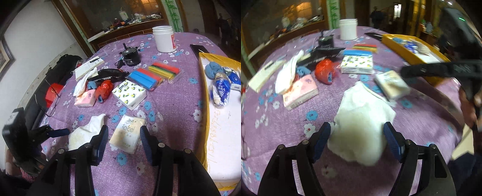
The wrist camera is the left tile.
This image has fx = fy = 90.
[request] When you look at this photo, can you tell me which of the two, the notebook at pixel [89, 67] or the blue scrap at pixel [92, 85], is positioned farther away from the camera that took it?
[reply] notebook
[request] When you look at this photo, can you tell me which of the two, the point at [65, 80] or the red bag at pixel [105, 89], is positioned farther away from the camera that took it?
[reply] point at [65, 80]
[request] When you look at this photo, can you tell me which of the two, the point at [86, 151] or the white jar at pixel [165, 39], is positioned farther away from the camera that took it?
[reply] white jar at pixel [165, 39]
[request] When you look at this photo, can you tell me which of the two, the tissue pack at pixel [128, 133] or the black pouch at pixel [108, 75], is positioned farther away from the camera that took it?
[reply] black pouch
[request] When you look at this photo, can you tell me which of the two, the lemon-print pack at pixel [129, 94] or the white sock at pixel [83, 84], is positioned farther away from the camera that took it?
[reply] white sock
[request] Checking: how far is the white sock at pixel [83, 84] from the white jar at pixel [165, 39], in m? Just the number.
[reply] 0.329
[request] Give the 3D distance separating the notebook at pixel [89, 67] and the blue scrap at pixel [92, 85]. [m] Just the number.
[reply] 0.290
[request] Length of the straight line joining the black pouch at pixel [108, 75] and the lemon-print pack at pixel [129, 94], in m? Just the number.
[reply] 0.103
